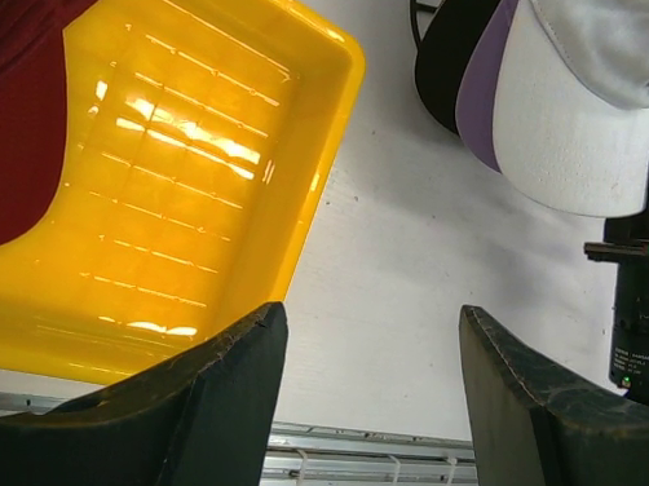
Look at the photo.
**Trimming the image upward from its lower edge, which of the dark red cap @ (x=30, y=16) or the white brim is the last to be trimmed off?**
The dark red cap

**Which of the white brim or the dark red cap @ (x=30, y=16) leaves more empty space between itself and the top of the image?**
The white brim

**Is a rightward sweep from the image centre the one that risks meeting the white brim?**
Yes

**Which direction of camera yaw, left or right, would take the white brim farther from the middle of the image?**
Left

